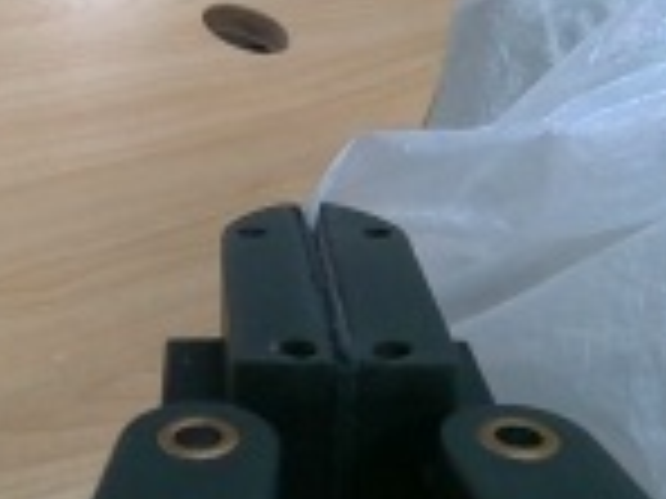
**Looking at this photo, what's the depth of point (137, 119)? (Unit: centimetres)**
43.5 cm

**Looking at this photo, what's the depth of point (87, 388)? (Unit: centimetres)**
30.8 cm

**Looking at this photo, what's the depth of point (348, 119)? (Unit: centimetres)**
49.9 cm

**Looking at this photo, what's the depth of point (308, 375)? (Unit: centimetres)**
8.6 cm

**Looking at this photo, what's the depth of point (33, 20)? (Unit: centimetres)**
46.8 cm

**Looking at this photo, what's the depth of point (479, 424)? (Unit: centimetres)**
8.0 cm

